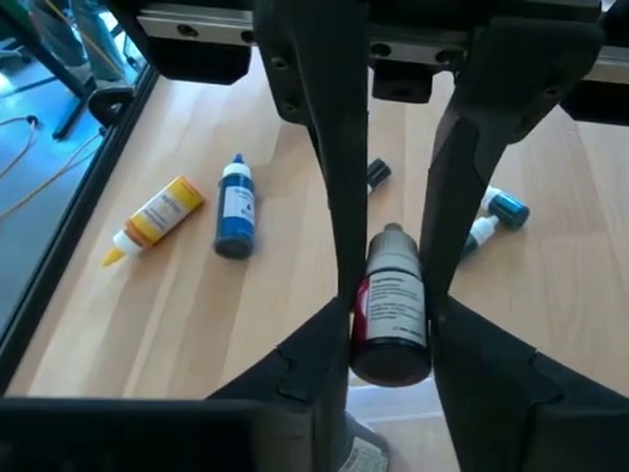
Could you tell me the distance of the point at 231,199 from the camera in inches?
15.60

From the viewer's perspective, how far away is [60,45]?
9.414ft

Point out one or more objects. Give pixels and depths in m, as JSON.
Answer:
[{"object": "blue bottle", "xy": [233, 207], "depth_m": 0.390}, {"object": "orange-yellow bottle", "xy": [157, 215], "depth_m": 0.435}, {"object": "red-labelled food coloring bottle", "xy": [389, 304], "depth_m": 0.098}]

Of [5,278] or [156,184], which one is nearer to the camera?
[156,184]

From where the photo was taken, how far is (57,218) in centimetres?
238.4

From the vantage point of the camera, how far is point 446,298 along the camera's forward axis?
0.332 feet

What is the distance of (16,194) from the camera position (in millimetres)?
2710

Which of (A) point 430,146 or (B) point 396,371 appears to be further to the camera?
(A) point 430,146

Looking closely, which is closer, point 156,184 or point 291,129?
point 291,129

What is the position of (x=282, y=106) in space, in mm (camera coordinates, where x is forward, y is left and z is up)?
(141, 10, 43)

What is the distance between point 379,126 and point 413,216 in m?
0.120

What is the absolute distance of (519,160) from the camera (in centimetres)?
33.7

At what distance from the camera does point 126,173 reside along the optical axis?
552 mm

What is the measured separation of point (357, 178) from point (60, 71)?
11.651ft

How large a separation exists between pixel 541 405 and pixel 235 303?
333mm

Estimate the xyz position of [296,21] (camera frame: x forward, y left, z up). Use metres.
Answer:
(0.106, 0.004, 0.053)

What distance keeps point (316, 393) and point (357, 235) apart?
0.196 ft

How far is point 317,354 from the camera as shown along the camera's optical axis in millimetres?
72
